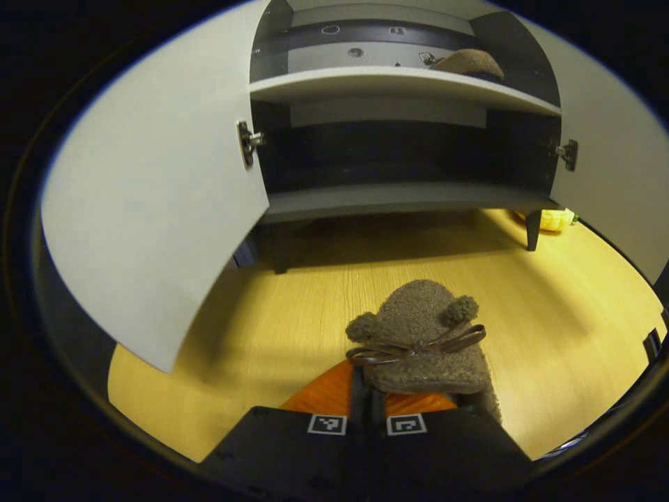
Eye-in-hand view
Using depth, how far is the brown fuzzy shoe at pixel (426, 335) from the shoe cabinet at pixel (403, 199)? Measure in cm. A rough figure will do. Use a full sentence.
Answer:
From the brown fuzzy shoe at pixel (426, 335) to the shoe cabinet at pixel (403, 199) it is 20 centimetres.
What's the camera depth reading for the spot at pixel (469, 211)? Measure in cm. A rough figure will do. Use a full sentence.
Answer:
The spot at pixel (469, 211) is at a depth of 45 centimetres.
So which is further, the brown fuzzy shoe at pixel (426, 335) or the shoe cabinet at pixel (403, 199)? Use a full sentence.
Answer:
As for the brown fuzzy shoe at pixel (426, 335) and the shoe cabinet at pixel (403, 199), the farther away is the shoe cabinet.
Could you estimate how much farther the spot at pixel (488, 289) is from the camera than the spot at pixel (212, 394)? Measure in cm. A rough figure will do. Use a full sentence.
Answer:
The spot at pixel (488, 289) is more remote from the camera than the spot at pixel (212, 394) by 7 centimetres.
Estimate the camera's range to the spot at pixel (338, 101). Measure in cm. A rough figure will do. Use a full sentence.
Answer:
The image puts the spot at pixel (338, 101) at a depth of 41 centimetres.
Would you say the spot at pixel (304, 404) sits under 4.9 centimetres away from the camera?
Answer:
No.
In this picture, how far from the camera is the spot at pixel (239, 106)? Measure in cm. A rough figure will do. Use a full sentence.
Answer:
The spot at pixel (239, 106) lies at roughly 18 centimetres from the camera.
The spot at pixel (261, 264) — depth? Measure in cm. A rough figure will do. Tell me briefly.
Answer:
The spot at pixel (261, 264) sits 39 centimetres from the camera.
